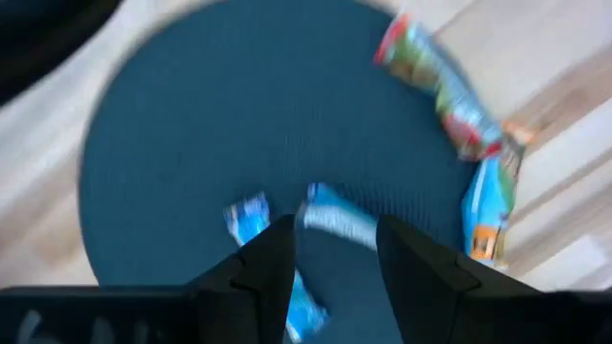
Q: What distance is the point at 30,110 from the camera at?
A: I'd estimate 296 millimetres.
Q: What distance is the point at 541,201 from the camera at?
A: I'd estimate 273 millimetres.
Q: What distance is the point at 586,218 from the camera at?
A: I'd estimate 272 millimetres.
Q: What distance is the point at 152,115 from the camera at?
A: I'd estimate 289 millimetres.
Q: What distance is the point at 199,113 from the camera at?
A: I'd estimate 286 millimetres.
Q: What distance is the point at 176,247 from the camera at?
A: I'd estimate 304 millimetres.
